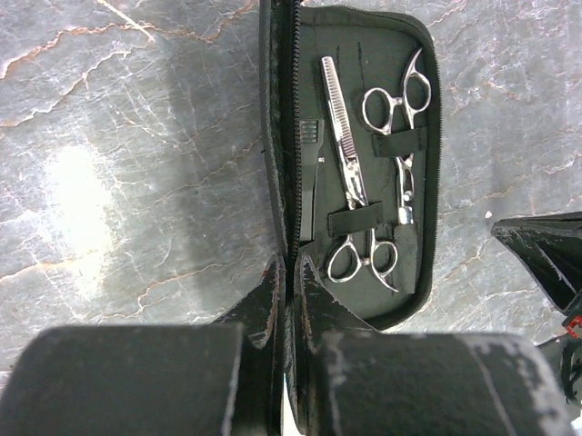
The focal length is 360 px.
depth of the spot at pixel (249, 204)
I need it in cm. Roughly 21.9 cm.
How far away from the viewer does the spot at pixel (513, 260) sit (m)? Roughly 0.316 m.
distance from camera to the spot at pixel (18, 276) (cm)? Roughly 18.2 cm.
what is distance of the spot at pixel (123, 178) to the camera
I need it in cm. Roughly 19.1 cm.
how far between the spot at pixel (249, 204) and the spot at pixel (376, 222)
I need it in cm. Roughly 9.0 cm.
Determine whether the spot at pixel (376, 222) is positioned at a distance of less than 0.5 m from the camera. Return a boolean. True
